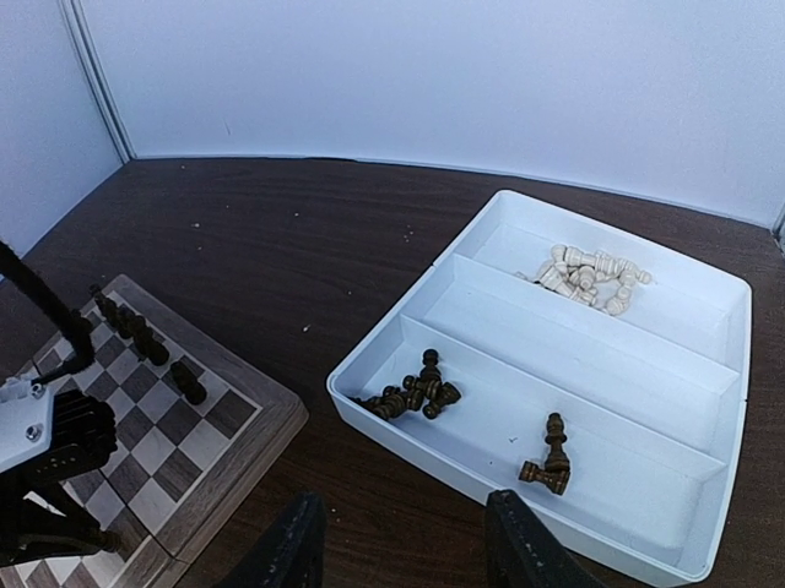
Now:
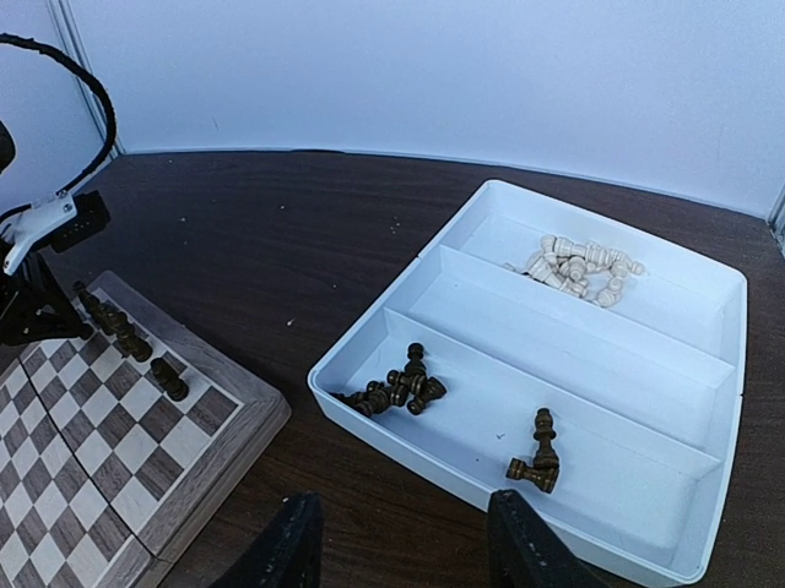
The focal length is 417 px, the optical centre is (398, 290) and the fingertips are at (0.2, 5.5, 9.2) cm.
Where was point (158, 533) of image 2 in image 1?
[176, 534]
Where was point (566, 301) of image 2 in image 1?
[576, 309]
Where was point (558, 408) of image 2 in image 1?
[568, 413]
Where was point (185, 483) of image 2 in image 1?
[204, 484]
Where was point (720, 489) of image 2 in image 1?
[725, 492]
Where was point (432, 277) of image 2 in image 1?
[446, 285]
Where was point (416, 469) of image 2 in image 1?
[431, 472]
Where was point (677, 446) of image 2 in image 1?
[683, 450]
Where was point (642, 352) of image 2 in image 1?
[649, 358]
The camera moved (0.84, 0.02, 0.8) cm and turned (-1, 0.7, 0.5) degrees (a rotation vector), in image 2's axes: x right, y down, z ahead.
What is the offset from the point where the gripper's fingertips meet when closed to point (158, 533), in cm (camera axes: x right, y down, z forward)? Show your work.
Same point in image 1: (176, 534)
Lens distortion: too large to triangulate
Estimated depth ~ 19.9 cm
Right of the camera ~ -15.0 cm
Down from the camera ~ 15.1 cm
From the fingertips = (right, down, depth) - fingertips = (-15.0, 15.1, 19.9) - (0.2, 5.5, 9.2) = (-15.2, 9.6, 10.7) cm
Between the fingers? no
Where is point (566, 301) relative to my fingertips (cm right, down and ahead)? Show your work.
Same point in image 1: (576, 309)
Lens distortion: small
Without the rotation = (576, 309) rotated by (1, -0.7, -0.5) degrees = (570, 300)
Parallax in x = 570 - 566 = 4 px, too small to triangulate
Estimated depth ~ 30.2 cm
Right of the camera ~ 12.8 cm
Down from the camera ~ 0.9 cm
From the fingertips = (right, down, depth) - fingertips = (12.8, 0.9, 30.2) - (0.2, 5.5, 9.2) = (12.6, -4.6, 21.0) cm
Between the fingers? no
